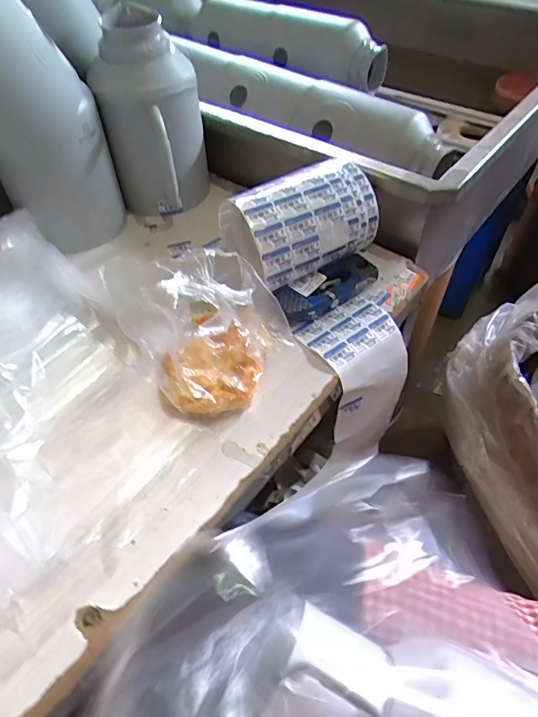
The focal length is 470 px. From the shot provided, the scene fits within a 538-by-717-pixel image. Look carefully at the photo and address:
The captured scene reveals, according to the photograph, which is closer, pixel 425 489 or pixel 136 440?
pixel 425 489

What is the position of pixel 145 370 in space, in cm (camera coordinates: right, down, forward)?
(-12.5, 1.2, 47.9)

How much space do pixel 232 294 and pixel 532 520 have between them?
1.464 ft

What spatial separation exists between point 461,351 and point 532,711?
54.3 centimetres

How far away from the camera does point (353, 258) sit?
0.564 metres

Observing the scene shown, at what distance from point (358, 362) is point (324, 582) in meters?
0.246

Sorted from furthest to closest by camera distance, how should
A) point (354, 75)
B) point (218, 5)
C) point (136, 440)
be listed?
point (218, 5), point (354, 75), point (136, 440)

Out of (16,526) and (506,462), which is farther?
(506,462)

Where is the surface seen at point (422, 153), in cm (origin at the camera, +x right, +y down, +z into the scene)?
(21.6, -28.9, 66.7)

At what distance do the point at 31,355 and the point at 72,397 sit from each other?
0.058 meters

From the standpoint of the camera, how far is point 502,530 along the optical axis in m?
0.574

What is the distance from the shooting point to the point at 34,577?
355 mm

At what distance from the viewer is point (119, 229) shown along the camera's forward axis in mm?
645

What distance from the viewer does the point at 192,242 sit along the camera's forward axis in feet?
2.065

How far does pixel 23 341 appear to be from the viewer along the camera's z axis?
505 millimetres

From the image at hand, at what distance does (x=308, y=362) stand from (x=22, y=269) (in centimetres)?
34.2

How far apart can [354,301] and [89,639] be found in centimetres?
41.4

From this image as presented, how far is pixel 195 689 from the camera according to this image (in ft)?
0.800

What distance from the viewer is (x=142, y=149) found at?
0.591 metres

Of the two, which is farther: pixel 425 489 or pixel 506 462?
pixel 506 462

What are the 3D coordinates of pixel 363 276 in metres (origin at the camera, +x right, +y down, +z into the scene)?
(0.109, -0.095, 0.546)

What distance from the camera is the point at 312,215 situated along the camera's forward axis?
0.491 meters

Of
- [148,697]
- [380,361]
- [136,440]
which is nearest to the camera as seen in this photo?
[148,697]
